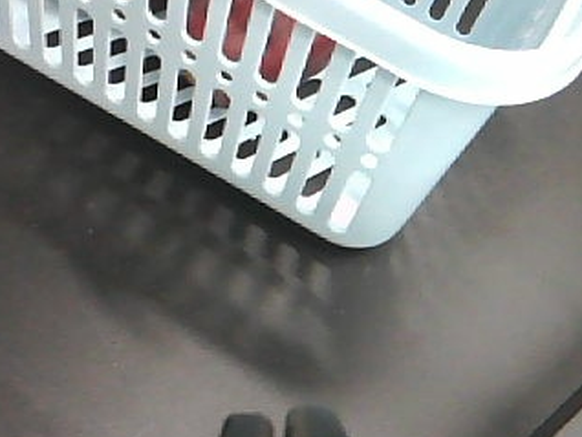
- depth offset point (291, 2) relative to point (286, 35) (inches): -2
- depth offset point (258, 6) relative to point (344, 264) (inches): -4
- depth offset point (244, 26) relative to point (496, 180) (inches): -4
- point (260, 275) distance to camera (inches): 15
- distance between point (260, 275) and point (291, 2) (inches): 6
